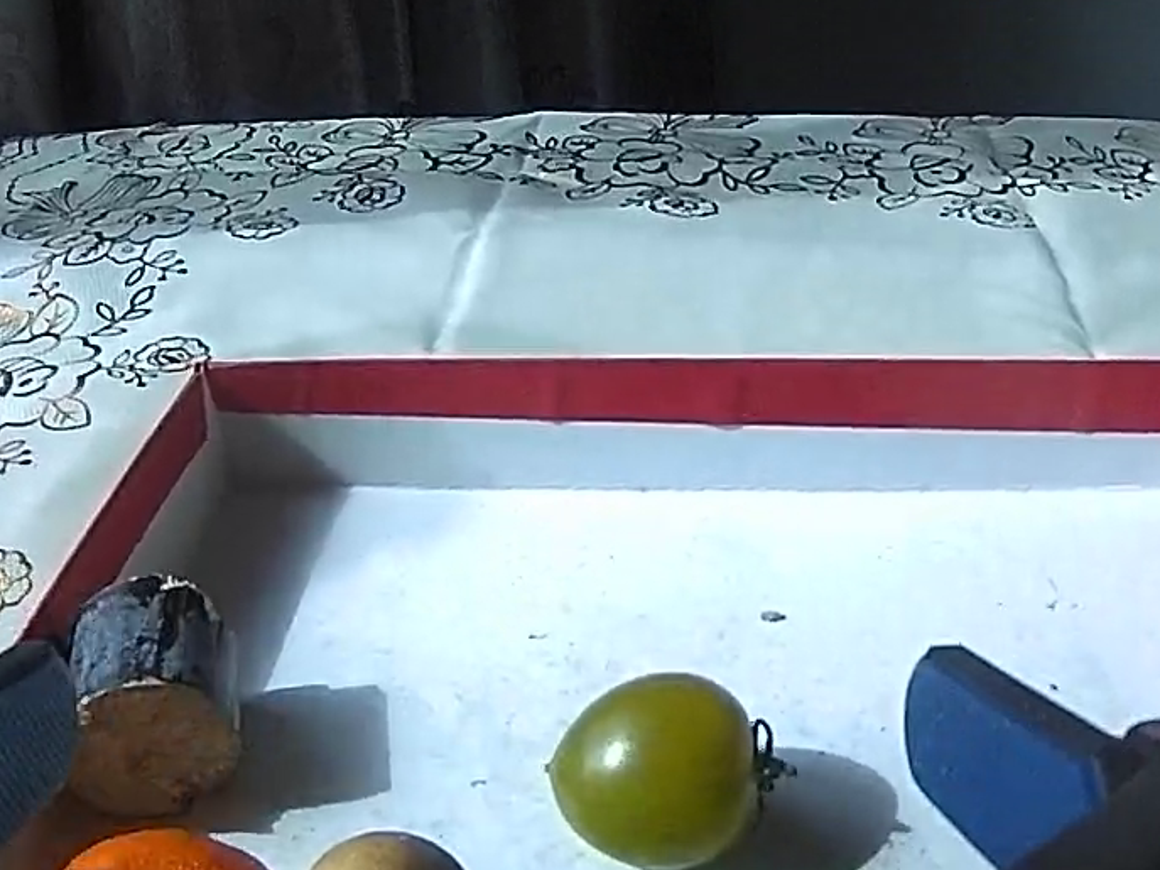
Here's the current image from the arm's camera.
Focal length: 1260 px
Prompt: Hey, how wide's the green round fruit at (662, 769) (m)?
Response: 0.03 m

